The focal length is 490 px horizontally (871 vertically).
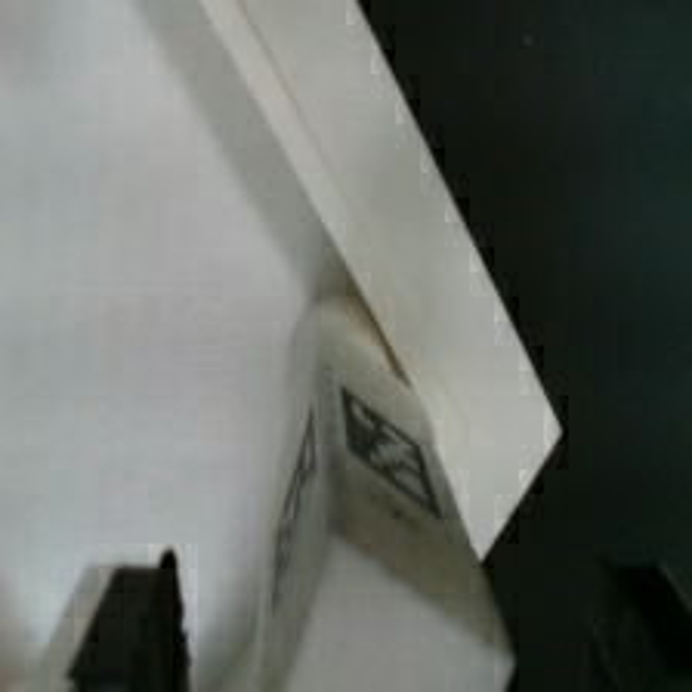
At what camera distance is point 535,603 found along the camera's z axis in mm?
186

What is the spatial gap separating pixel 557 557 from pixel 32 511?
181 millimetres

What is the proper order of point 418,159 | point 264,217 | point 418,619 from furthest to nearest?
1. point 264,217
2. point 418,159
3. point 418,619

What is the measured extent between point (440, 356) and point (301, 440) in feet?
0.147

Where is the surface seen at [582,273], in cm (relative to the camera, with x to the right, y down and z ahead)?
(7.8, -1.3, 16.6)

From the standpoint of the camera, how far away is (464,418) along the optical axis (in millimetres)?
138

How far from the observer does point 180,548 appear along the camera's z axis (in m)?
0.163

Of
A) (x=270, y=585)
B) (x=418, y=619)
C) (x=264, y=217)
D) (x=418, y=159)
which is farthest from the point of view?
(x=264, y=217)

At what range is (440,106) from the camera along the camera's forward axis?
151mm

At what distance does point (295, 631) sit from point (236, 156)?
95 mm

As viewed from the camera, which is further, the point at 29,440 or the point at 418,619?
the point at 29,440

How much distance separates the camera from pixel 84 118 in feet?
0.455

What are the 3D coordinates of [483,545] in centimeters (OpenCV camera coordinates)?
(3.9, 3.4, 14.5)

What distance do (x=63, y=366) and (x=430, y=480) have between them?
116 mm

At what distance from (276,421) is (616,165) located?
121mm

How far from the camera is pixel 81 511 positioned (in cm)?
15.7

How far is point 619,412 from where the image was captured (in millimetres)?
176

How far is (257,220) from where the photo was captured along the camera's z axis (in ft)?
0.486

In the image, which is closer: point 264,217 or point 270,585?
point 270,585

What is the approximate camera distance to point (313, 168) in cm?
12.2

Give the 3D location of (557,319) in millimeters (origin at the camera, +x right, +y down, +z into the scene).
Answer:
(71, -4, 167)

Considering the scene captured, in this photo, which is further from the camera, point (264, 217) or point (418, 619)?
point (264, 217)

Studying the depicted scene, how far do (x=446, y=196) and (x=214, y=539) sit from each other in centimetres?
9.9
